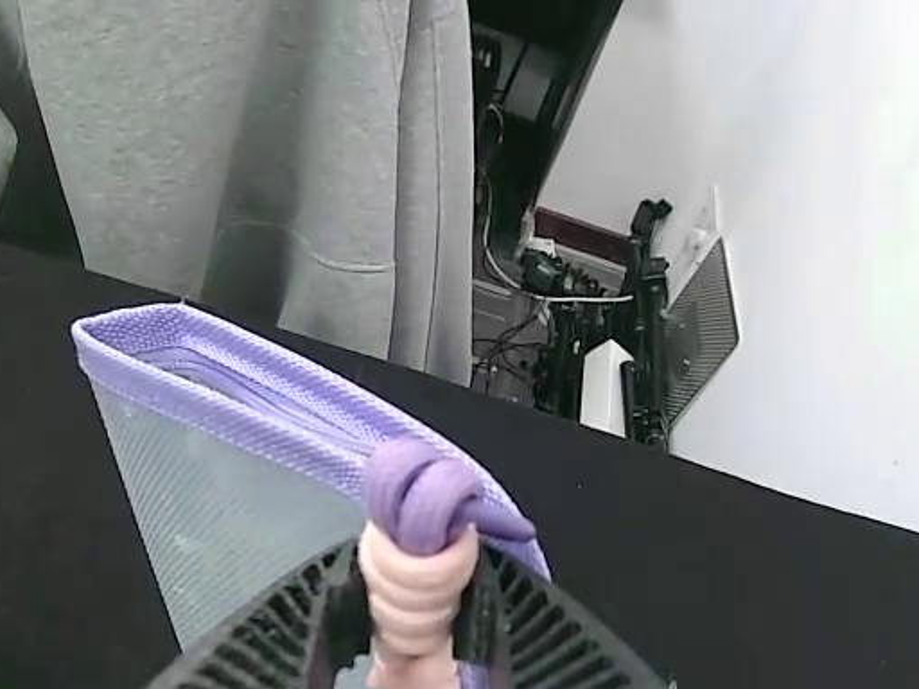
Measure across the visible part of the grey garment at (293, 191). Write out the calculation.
Physical span ≈ 33.9 cm
Edges: (65, 191), (471, 191)
Span in the image = 471 − 65 = 406 px
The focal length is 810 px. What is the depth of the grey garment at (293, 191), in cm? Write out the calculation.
Depth = focal length × physical span / span in the image = 810 × 33.9 / 406 = 67.6 cm
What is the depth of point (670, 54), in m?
1.56
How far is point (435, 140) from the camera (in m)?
0.69
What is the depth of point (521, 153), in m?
1.88
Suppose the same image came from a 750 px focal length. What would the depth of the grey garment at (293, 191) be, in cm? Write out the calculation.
Depth = focal length × physical span / span in the image = 750 × 33.9 / 406 = 62.6 cm
